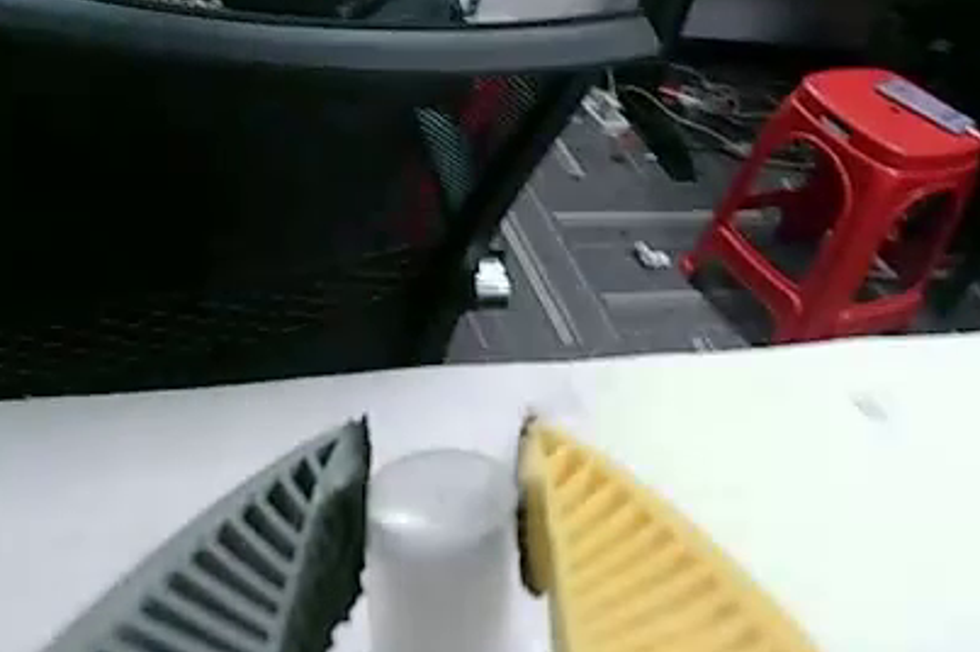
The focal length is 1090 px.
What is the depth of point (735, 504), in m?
0.601
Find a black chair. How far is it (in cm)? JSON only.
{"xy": [142, 166], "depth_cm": 67.0}
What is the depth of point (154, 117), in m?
0.642
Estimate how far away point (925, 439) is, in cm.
67.9
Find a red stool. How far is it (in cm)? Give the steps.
Position in the image: (845, 188)
Edges: (773, 330), (916, 87)
Span in pixels = √((916 − 773)² + (330 − 87)²) = 282 px
True span ≈ 48.4 cm
Depth = focal length × true span ÷ span in pixels = 1090 × 48.4 ÷ 282 = 187.1 cm
